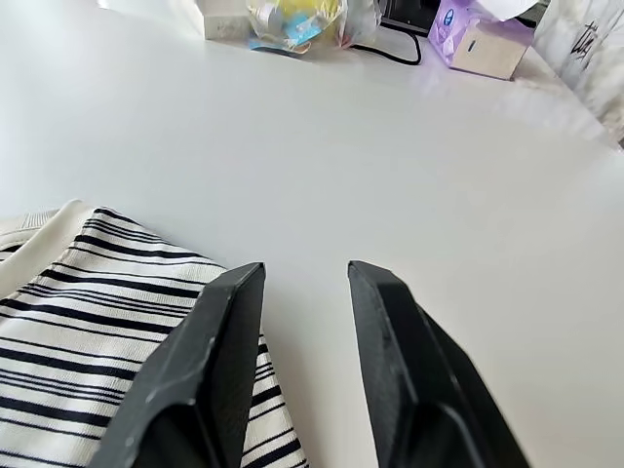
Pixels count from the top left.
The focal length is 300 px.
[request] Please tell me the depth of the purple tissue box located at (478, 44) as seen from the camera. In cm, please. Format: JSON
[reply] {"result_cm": 43.8}
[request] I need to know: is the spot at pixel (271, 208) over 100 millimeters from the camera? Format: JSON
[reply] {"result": true}
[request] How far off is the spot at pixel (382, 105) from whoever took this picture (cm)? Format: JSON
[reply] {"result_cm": 35.5}
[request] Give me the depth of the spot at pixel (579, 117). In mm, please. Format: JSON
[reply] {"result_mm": 468}
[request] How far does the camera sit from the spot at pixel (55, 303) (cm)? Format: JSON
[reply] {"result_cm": 13.4}
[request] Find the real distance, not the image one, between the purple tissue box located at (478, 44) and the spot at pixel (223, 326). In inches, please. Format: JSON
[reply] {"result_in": 22.1}
